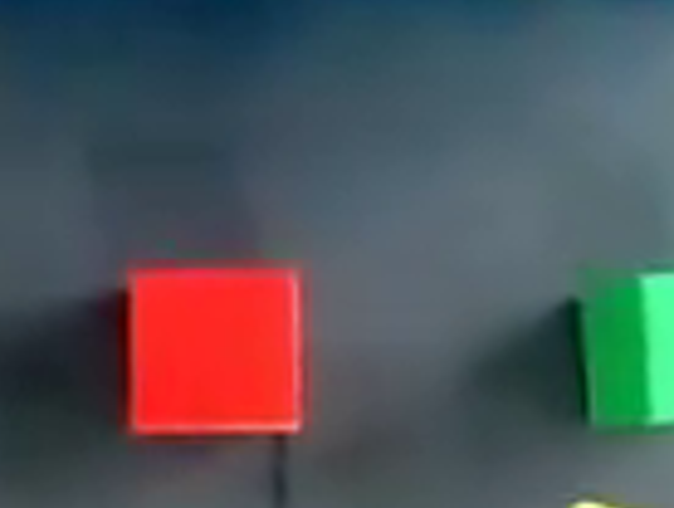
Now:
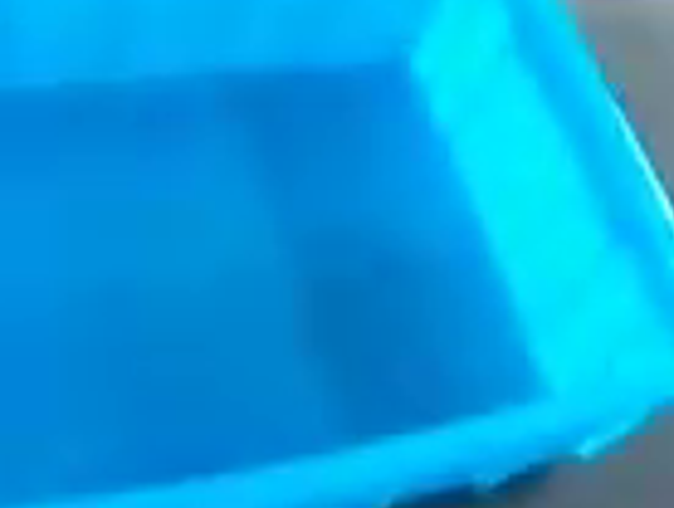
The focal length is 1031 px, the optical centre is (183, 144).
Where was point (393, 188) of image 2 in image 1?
out of view
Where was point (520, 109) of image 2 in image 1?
out of view
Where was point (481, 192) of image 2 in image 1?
out of view
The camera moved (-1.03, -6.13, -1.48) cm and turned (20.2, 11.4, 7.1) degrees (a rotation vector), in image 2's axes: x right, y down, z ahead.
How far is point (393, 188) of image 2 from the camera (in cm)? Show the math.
Same point in image 1: out of view, so can't triangulate
Depth by eye ≈ 32.6 cm
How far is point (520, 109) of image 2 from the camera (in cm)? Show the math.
Same point in image 1: out of view, so can't triangulate
Depth by eye ≈ 30.1 cm
